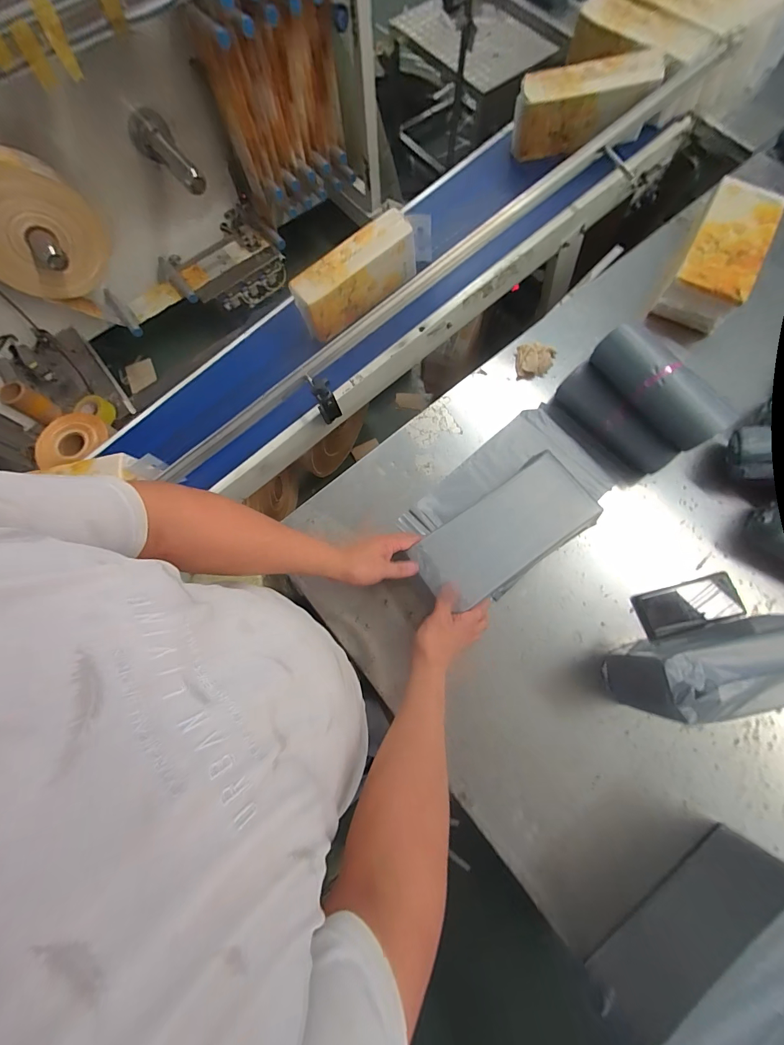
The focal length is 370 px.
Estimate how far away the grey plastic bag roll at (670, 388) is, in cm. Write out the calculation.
Edges: (607, 334), (712, 439)
Actual size across the view ≈ 24.9 cm
Apparent size = √((712 − 607)² + (439 − 334)²) = 148 px
Distance = focal length × actual size / apparent size = 370 × 24.9 / 148 = 62.2 cm
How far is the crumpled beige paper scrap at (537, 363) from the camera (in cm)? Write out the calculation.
Edges: (515, 358), (555, 358)
Actual size across the view ≈ 8.4 cm
Apparent size = 555 − 515 = 40 px
Distance = focal length × actual size / apparent size = 370 × 8.4 / 40 = 77.7 cm
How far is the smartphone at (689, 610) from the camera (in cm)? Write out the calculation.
Edges: (639, 620), (737, 592)
Actual size across the view ≈ 17.4 cm
Apparent size = √((737 − 639)² + (620 − 592)²) = 102 px
Distance = focal length × actual size / apparent size = 370 × 17.4 / 102 = 63.1 cm
